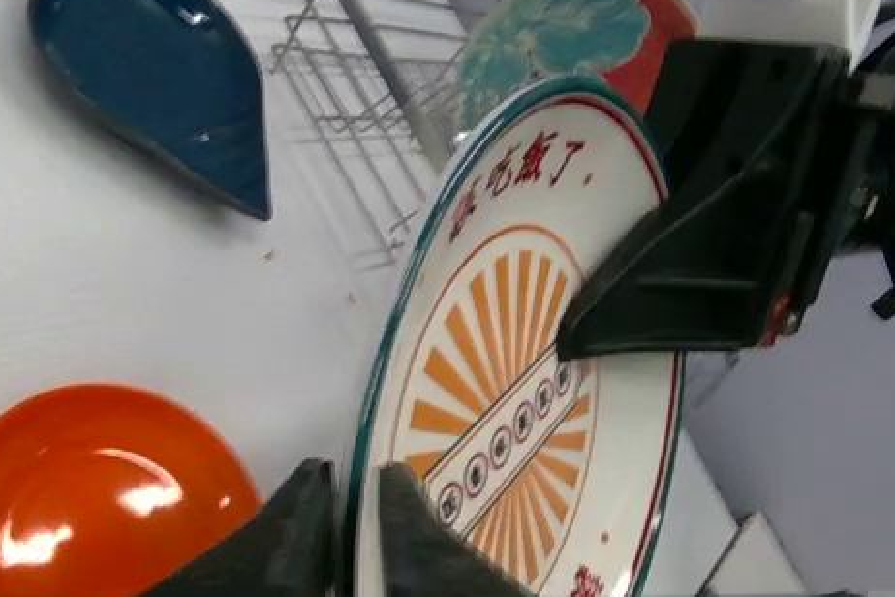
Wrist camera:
Select the object closer to the gripper's fingertips: the cream plate at (x=541, y=456) or the dish rack at (x=400, y=88).
The cream plate.

Tell me, which is closer to the gripper's fingertips: the dark blue irregular plate at (x=128, y=30) or the orange plate at (x=97, y=489)?
The orange plate.

